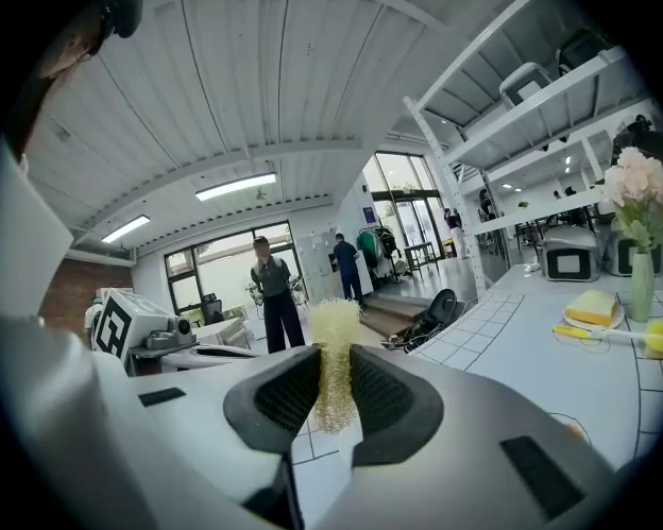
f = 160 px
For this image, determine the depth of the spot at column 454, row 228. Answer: around 3.968 meters
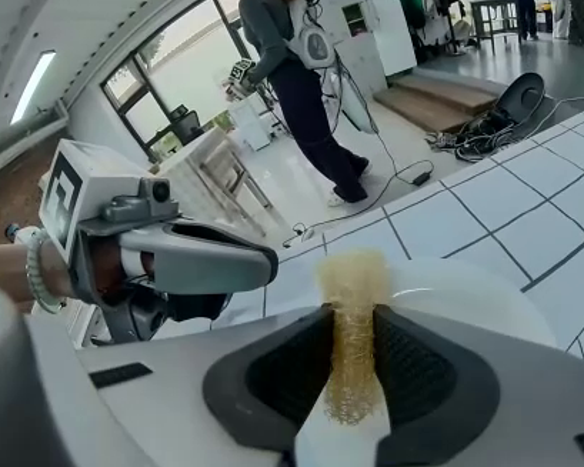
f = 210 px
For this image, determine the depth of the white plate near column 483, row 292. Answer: around 0.099 meters
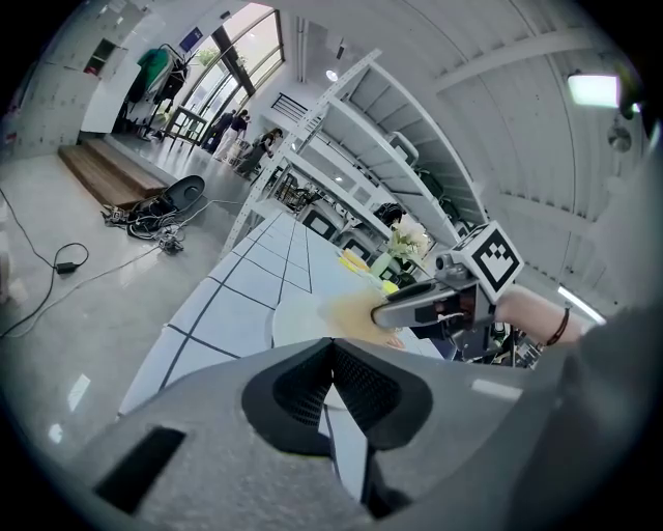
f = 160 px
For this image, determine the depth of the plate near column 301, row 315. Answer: around 0.183 meters
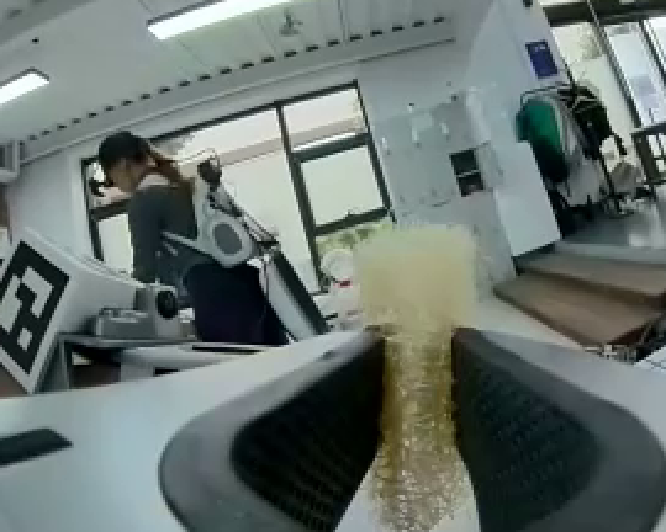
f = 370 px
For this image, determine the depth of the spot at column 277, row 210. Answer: around 4.029 meters
